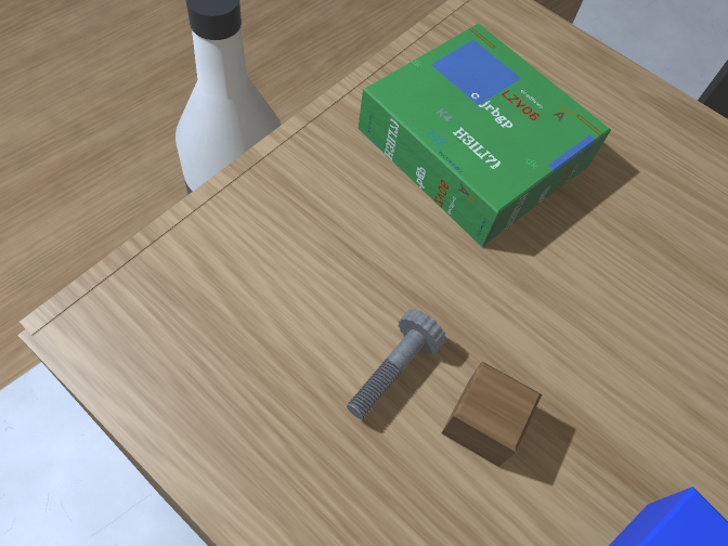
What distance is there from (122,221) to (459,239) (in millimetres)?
1177

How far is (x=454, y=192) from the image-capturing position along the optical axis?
11.20 inches

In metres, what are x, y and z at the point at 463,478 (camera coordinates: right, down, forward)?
(0.036, 0.075, 0.243)

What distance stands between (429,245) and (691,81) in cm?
67.9

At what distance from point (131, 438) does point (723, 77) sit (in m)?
0.536

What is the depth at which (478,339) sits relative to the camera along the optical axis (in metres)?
0.270

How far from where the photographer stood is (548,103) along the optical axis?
0.300 m

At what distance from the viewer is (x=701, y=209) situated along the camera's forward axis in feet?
1.030

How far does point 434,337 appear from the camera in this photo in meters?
0.251

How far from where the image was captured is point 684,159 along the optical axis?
0.328 metres

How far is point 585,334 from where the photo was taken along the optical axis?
0.906ft

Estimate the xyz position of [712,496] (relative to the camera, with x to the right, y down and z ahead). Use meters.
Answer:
(0.129, 0.083, 0.248)

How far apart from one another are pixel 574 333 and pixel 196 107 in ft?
0.932

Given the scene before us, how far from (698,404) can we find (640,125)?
5.73 inches

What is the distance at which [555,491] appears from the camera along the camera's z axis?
0.243m

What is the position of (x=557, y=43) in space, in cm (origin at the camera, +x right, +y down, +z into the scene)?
(10.4, -12.4, 36.1)

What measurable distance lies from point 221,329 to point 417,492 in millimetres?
97

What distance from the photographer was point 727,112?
59.0 centimetres
